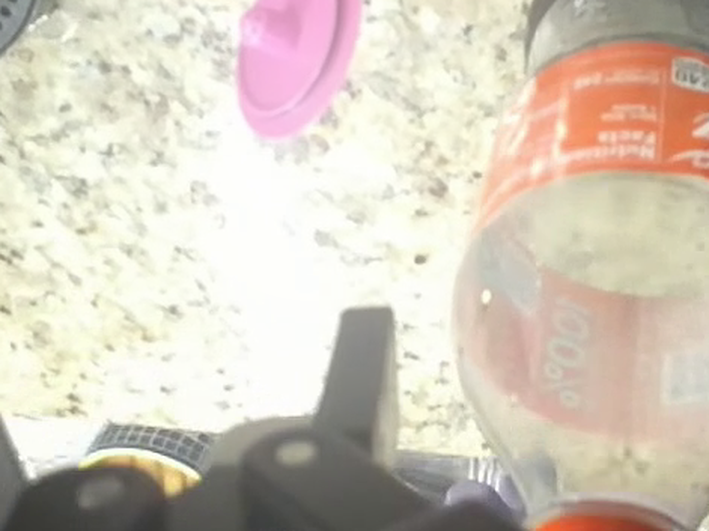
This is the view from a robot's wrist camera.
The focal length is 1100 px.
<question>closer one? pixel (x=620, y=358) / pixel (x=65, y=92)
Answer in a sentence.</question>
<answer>Pixel (x=620, y=358) is nearer the lens.</answer>
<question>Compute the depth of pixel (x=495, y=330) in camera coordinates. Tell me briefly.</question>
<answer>Depth: 8.0 in.</answer>
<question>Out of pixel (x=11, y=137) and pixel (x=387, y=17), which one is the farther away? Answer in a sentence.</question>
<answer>The farther one is pixel (x=11, y=137).</answer>
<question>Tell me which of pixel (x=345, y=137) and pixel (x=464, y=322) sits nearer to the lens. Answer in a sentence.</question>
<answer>Pixel (x=464, y=322) is nearer the lens.</answer>
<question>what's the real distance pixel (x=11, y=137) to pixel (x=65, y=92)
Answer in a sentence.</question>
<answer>It's about 1.4 in.</answer>
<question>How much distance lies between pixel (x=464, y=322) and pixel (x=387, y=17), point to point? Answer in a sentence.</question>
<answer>I'd say 6.8 in.</answer>
